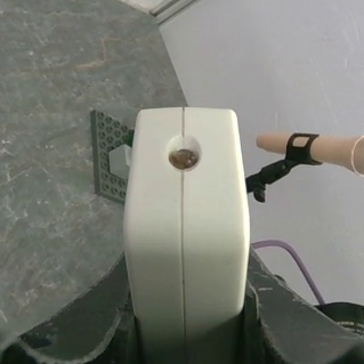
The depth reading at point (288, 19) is 88cm.
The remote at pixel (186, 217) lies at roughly 8cm from the camera.
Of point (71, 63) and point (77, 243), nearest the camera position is point (77, 243).
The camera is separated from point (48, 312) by 50cm.
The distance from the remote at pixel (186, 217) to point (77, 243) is 51cm.
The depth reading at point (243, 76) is 93cm.
